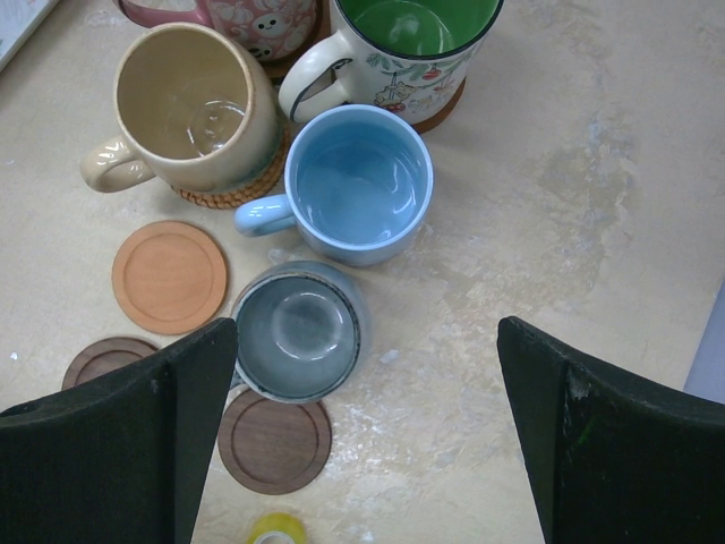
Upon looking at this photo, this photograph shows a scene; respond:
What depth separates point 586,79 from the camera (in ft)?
1.23

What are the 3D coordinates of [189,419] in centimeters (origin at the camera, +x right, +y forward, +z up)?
(-4.5, 11.0, -3.5)

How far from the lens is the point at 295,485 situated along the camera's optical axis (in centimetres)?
35.5

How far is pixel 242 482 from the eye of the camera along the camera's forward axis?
0.35 m

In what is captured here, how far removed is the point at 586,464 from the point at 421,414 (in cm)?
28.7

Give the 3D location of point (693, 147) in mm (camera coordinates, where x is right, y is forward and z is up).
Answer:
(281, 381, 113)

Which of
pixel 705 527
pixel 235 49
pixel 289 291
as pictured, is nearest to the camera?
pixel 705 527

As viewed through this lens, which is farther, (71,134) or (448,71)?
(71,134)

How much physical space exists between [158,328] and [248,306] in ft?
0.37

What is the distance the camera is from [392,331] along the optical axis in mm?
365

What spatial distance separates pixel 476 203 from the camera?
0.37 m

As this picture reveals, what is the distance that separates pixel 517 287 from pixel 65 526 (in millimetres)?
348

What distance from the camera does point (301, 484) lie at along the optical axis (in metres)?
0.35

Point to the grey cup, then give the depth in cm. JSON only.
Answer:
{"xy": [297, 329], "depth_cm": 34.7}

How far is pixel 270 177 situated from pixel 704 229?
37.1 cm

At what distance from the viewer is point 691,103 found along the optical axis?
0.38 m

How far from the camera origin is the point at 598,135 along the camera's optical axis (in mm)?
376

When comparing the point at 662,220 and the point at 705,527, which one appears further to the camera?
the point at 662,220
